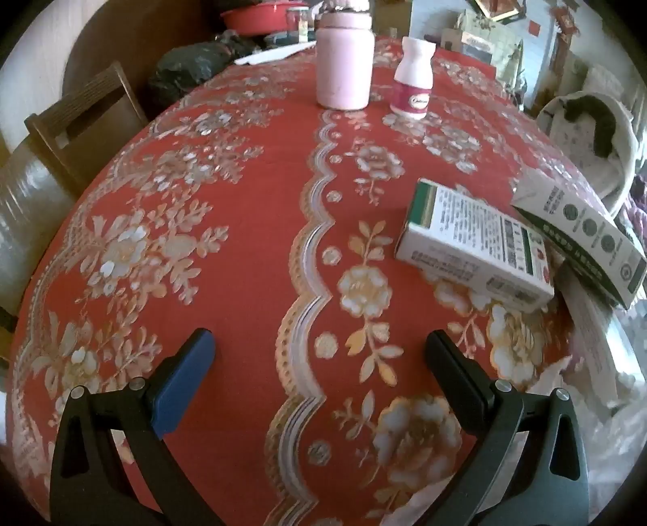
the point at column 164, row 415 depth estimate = 2.4 in
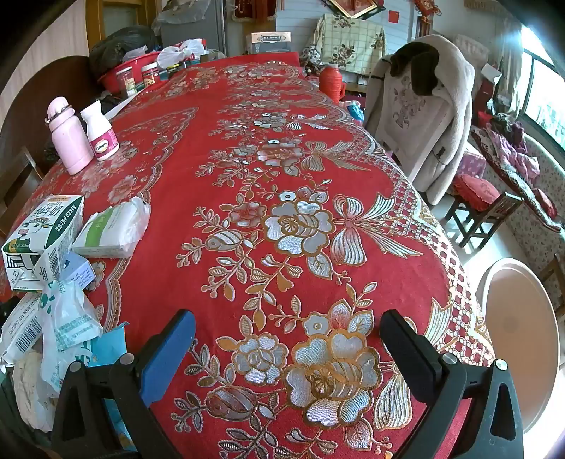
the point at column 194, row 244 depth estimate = 5.7 in
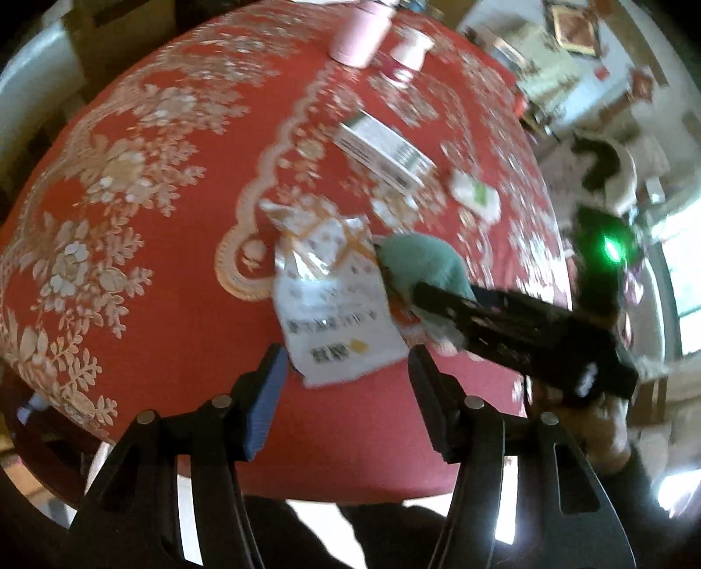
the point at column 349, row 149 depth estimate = 10.2 in
